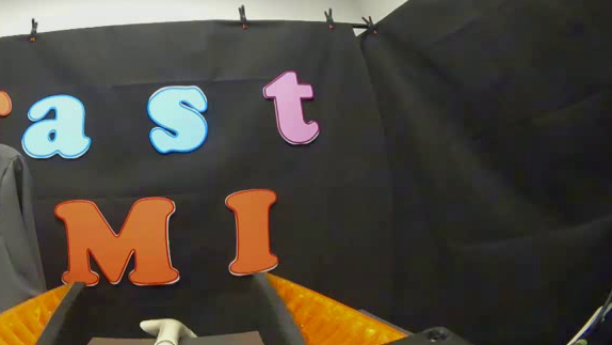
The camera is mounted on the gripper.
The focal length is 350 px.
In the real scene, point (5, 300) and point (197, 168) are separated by 3 feet, point to point.
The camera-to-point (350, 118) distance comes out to 5 feet.
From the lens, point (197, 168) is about 4 feet away.
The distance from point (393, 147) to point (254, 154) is 2 feet.
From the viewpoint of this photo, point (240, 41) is 4 feet away.
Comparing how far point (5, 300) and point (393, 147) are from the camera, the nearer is point (5, 300).
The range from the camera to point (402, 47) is 4 feet.
